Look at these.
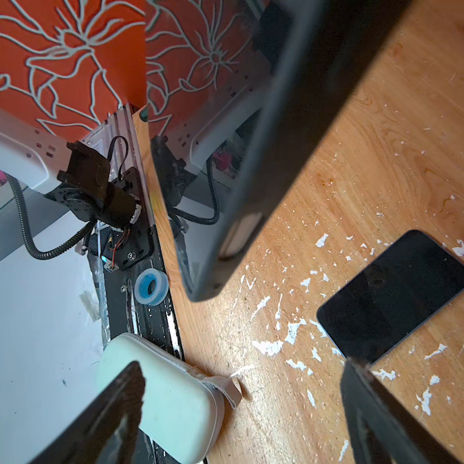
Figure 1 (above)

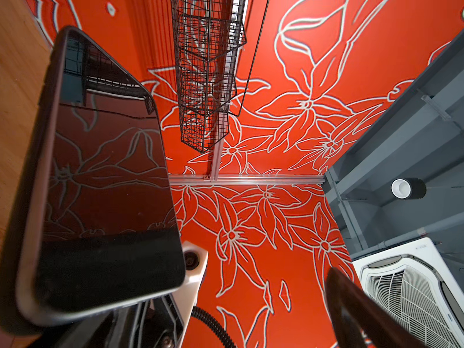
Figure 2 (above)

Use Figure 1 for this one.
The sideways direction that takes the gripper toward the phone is right.
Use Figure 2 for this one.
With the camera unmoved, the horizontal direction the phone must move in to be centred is right.
